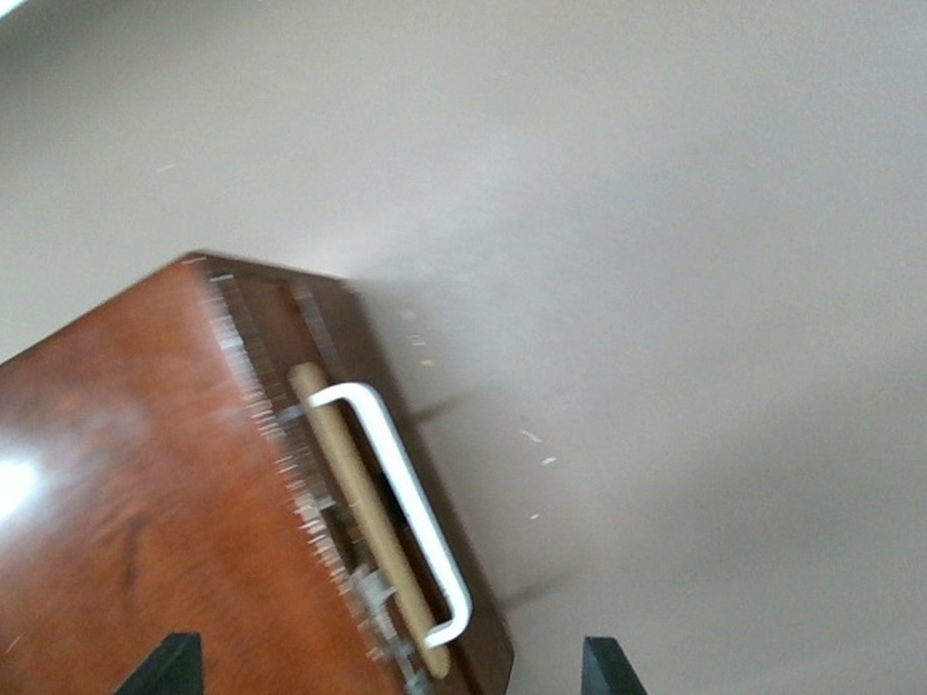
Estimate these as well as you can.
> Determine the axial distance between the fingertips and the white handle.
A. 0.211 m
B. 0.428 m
A.
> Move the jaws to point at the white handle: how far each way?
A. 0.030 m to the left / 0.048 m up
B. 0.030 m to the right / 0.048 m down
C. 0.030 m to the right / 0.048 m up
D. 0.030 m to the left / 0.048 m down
A.
